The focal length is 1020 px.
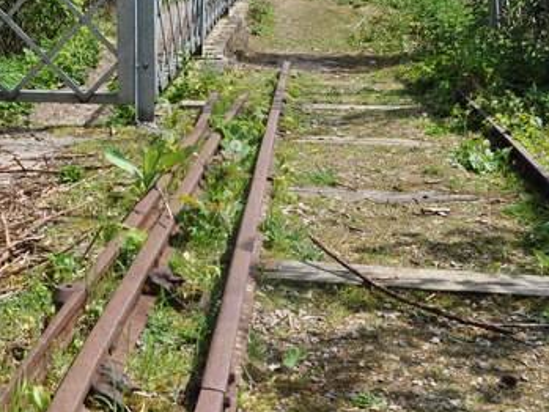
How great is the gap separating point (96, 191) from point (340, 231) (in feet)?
5.13

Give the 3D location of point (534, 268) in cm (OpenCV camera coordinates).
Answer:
(136, 33, 556)

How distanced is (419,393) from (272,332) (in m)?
0.77

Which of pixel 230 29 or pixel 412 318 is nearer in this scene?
pixel 412 318

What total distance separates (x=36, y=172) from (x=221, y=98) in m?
3.53

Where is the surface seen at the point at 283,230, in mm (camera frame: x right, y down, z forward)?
(52, 142, 5968)

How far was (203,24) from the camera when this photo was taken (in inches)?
538

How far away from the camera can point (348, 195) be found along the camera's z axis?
22.7 ft

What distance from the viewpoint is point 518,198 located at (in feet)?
22.7

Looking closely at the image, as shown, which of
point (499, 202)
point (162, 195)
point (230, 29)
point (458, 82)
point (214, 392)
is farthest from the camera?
point (230, 29)

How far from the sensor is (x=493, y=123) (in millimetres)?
8853

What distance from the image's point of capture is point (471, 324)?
4735mm

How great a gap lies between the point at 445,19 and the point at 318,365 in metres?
11.7

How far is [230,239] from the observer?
220 inches

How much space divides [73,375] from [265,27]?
16.4 meters

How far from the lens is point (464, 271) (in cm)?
542

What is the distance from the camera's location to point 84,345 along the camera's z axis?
12.5 ft

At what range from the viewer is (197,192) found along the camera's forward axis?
21.0ft

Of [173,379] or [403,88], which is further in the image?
[403,88]

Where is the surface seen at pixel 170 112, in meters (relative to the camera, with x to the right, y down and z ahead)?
(-0.92, -0.83, 9.07)

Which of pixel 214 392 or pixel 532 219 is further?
pixel 532 219

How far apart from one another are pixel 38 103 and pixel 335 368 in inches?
217

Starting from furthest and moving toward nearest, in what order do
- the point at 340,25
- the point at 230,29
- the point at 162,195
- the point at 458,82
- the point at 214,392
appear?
1. the point at 340,25
2. the point at 230,29
3. the point at 458,82
4. the point at 162,195
5. the point at 214,392
